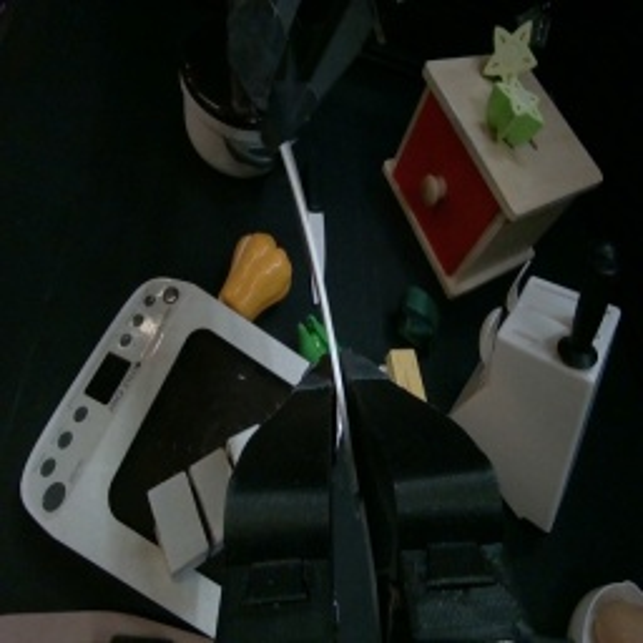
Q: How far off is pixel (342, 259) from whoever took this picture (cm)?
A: 40.2 centimetres
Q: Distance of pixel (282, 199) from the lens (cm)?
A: 41.0 centimetres
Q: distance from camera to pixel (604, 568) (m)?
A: 0.351 metres
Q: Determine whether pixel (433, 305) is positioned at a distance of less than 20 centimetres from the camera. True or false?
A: false
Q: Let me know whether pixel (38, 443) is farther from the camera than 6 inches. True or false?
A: true
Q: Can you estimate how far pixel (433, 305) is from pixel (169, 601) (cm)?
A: 27.8 centimetres
